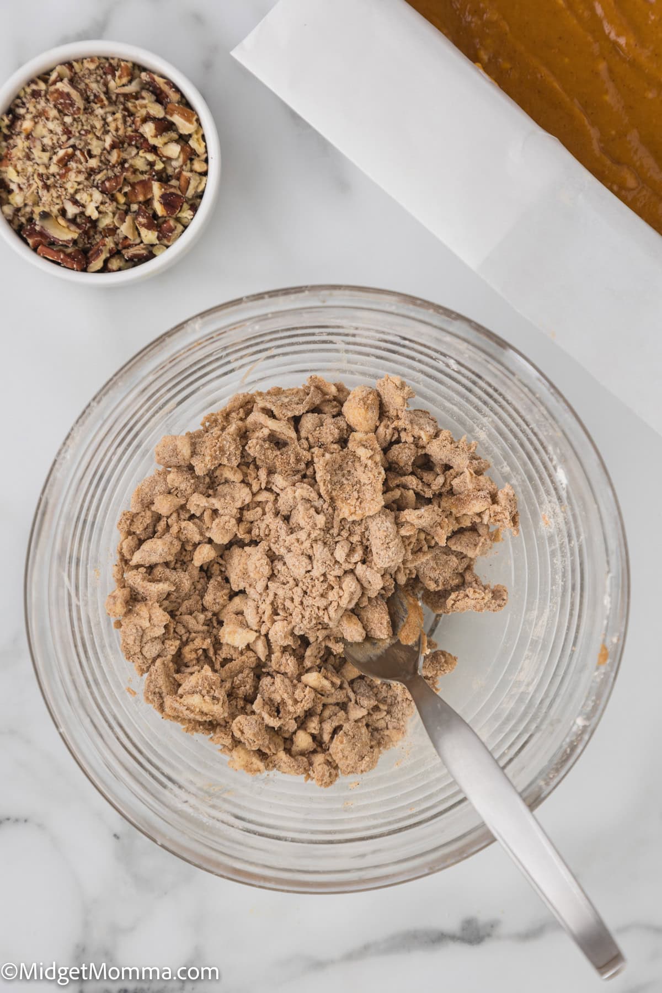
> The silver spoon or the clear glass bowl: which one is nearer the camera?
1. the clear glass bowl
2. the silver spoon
2. the silver spoon
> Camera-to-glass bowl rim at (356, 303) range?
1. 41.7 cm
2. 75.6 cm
1. 41.7 cm
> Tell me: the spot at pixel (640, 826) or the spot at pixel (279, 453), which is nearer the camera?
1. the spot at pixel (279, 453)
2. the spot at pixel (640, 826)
1. the spot at pixel (279, 453)
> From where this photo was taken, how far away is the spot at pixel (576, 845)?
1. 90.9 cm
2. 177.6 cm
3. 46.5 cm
3. 46.5 cm
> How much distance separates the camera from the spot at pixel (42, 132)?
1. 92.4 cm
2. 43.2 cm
2. 43.2 cm
